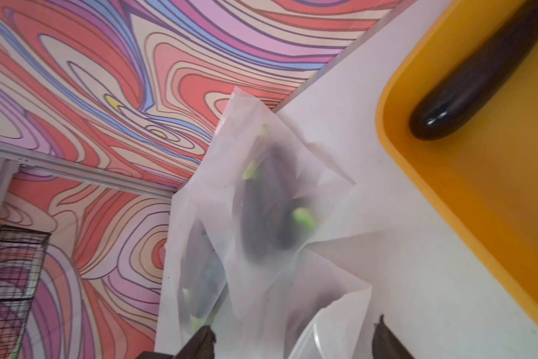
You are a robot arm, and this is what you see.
Which side of the dark purple eggplant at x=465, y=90 is its near side to the gripper, right or left, as the camera sees it?
=> left
If I crop the image to keep only what lies right of the gripper, will the dark purple eggplant still be in the crop?
=> yes
